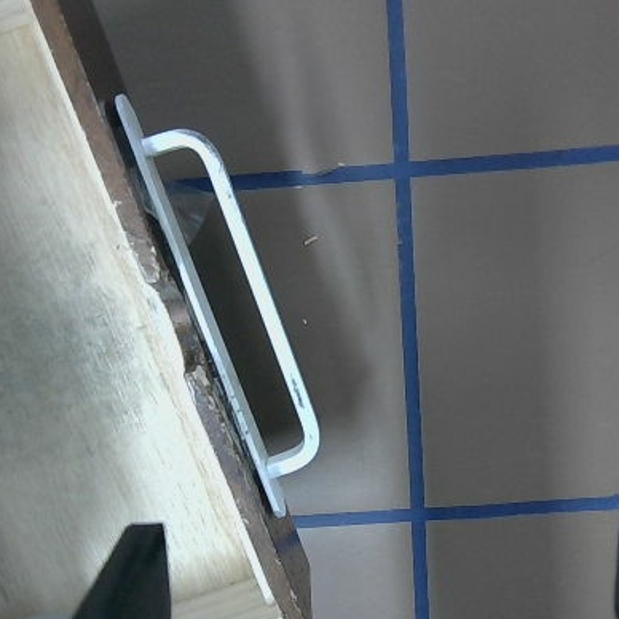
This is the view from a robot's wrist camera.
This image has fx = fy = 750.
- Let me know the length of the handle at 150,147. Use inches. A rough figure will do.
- about 6 in
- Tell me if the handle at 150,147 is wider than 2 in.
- no
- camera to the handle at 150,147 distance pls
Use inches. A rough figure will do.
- about 12 in
